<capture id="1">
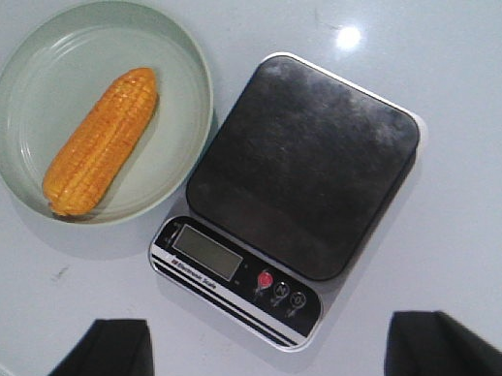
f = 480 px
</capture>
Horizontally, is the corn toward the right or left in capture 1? left
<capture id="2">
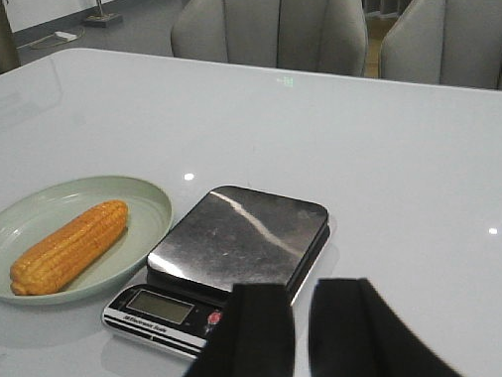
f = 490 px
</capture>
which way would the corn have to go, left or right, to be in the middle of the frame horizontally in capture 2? right
